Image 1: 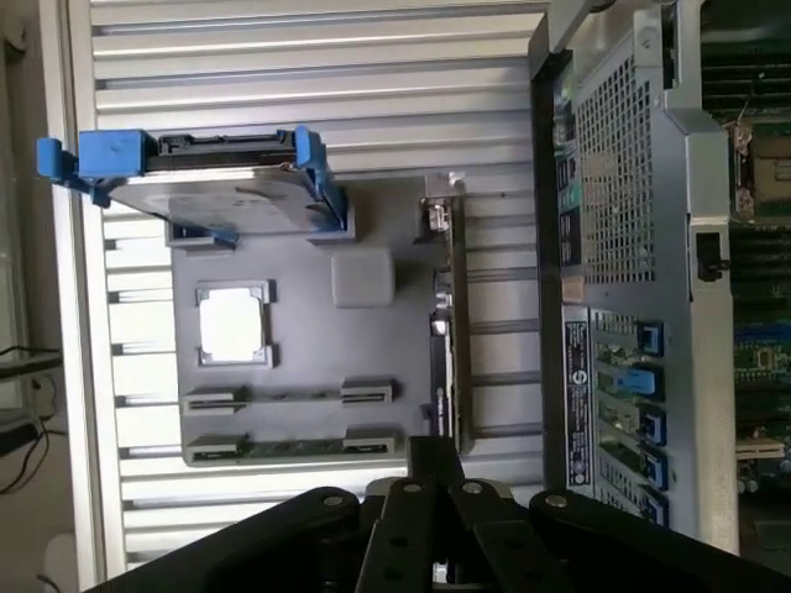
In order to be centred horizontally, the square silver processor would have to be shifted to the right.
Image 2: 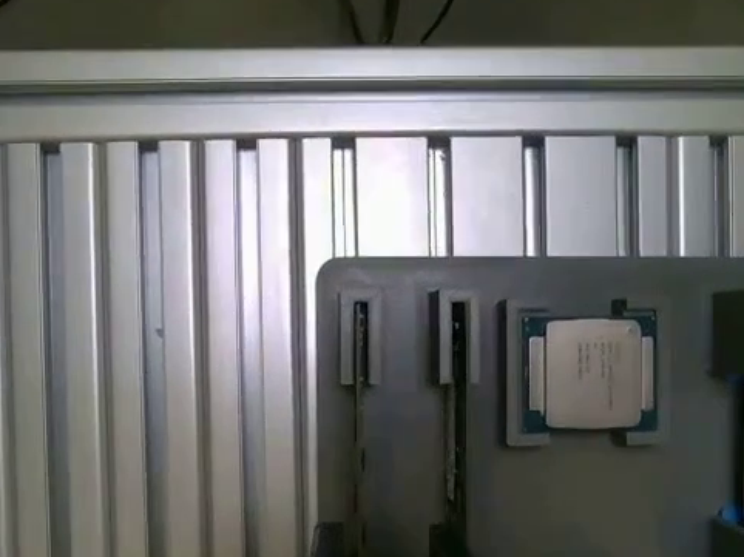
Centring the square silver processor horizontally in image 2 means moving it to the left.
